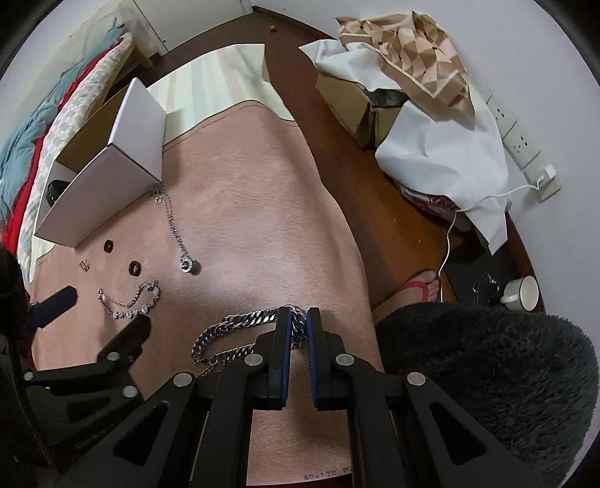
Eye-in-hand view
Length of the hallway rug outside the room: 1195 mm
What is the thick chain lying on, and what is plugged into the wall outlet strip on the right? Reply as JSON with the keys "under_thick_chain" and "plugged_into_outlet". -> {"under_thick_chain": "brown mat", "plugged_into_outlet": "white plug with a white cable"}
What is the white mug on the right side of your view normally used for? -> Holding drinks
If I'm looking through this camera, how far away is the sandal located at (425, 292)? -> Roughly 496 millimeters.
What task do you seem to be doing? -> I seem to be picking up or handling the thick silver-coloured chain with my gripper.
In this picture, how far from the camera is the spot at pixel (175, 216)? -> Roughly 171 millimeters.
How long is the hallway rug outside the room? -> The hallway rug outside the room is 1195 mm long.
